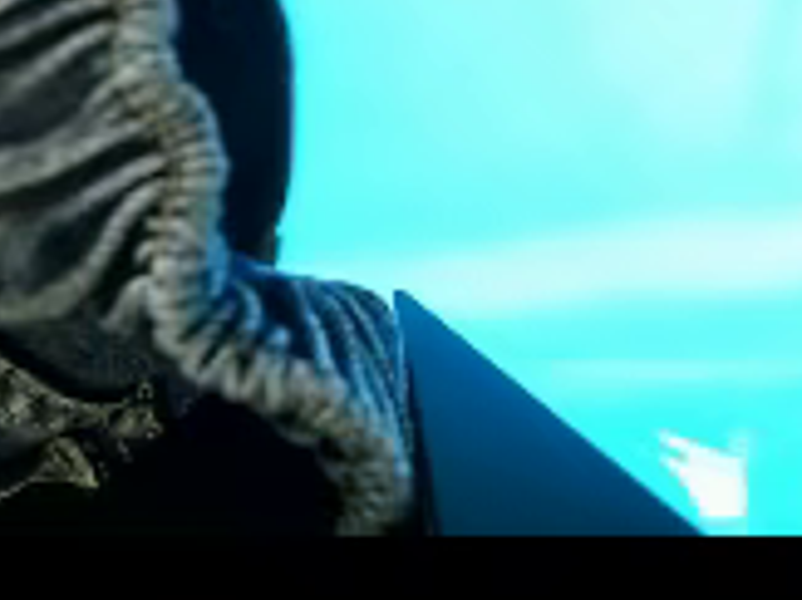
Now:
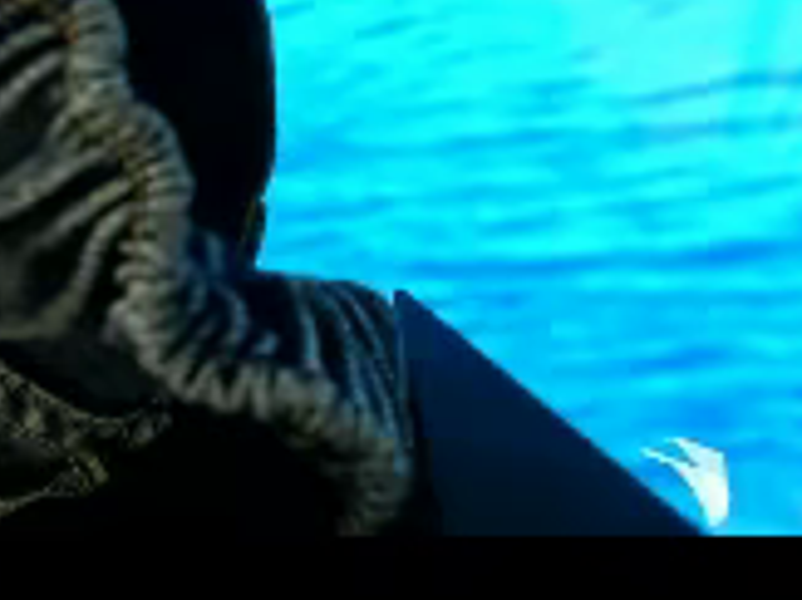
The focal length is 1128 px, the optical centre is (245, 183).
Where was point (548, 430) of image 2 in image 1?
on the gripper
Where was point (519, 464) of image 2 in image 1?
on the gripper
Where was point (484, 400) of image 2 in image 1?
on the gripper
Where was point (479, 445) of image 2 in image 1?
on the gripper
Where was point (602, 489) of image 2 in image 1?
on the gripper
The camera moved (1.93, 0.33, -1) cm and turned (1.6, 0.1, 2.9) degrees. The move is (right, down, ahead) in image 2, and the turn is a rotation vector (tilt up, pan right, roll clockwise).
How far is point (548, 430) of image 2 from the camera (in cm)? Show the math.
Same point in image 1: it moves with the camera, so can't triangulate
Estimated depth ~ 11.7 cm
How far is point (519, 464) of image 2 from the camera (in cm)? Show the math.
Same point in image 1: it moves with the camera, so can't triangulate
Estimated depth ~ 11.0 cm
